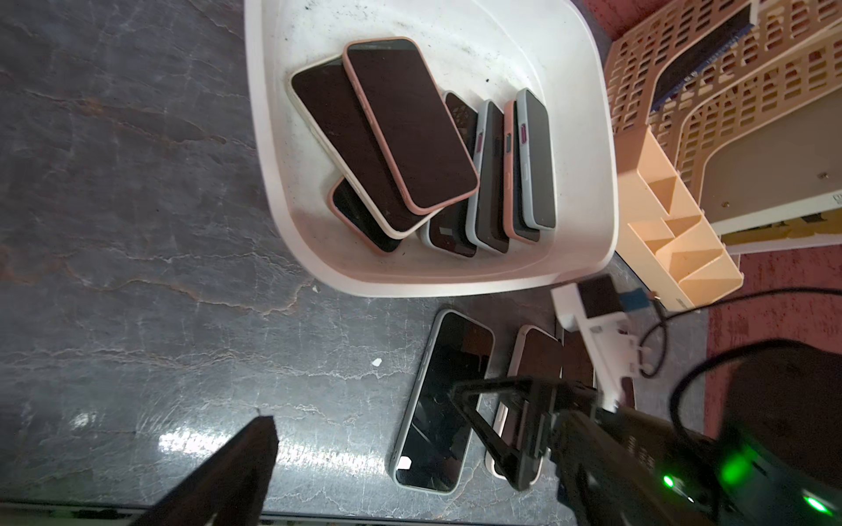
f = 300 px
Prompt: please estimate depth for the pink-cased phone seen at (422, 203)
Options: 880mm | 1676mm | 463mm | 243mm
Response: 243mm

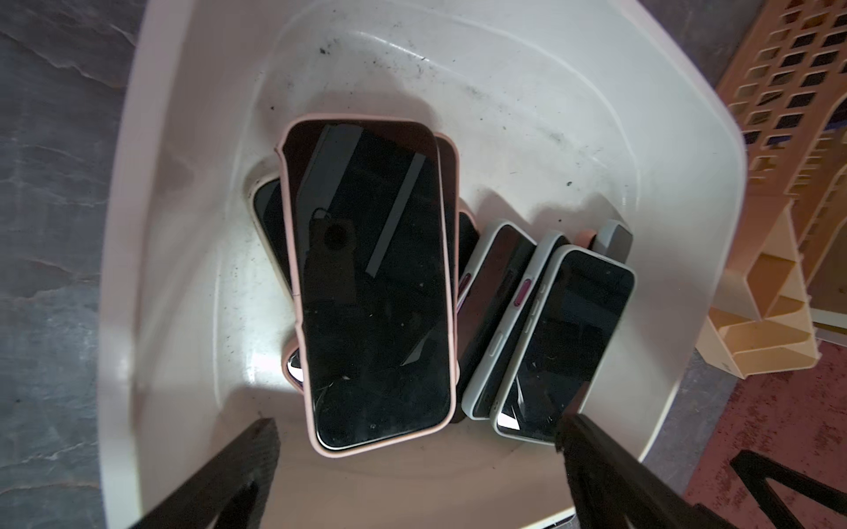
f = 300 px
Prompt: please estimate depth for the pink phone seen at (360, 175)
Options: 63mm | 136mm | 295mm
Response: 136mm

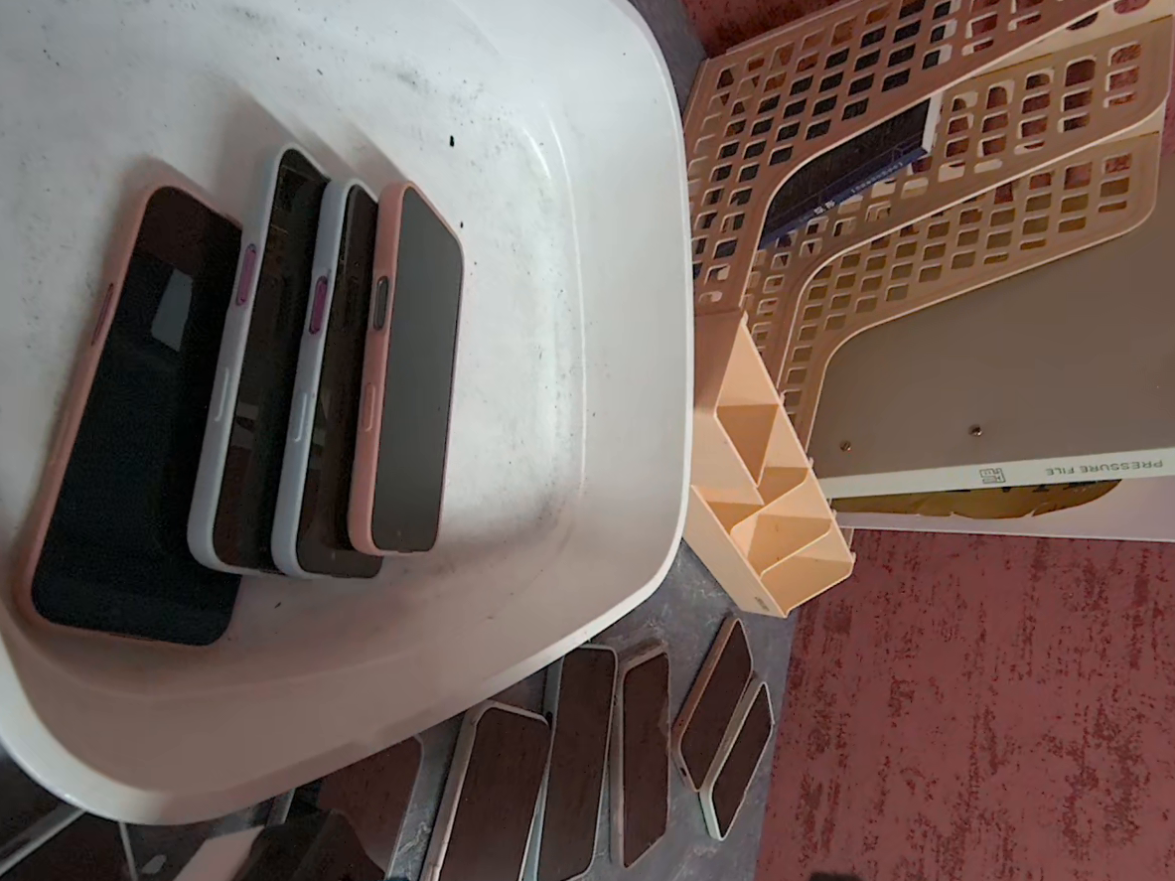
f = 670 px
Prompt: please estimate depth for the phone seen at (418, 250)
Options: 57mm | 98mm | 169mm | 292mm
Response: 292mm

